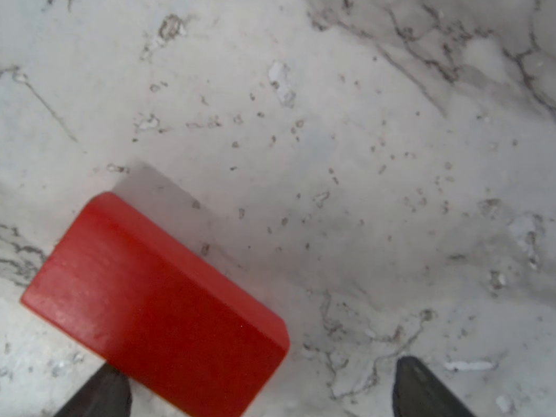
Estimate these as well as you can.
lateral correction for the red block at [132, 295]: left
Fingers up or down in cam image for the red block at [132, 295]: up
